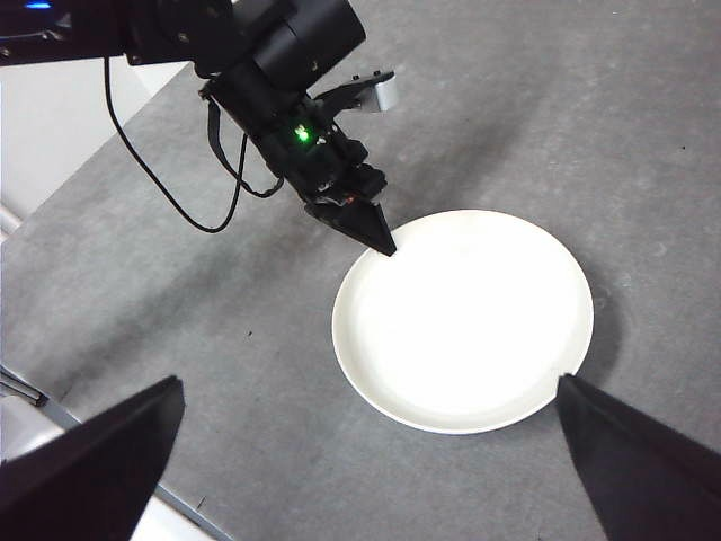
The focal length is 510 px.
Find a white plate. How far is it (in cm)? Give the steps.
Pixel: (459, 329)
Edge pixels: (332, 322), (592, 322)
Span in pixels = 592 − 332 = 260 px
Physical span ≈ 21.3 cm
Depth = focal length × physical span ÷ span in pixels = 510 × 21.3 ÷ 260 = 41.8 cm
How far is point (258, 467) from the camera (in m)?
0.425
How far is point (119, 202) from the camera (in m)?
0.707
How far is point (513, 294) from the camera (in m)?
0.443
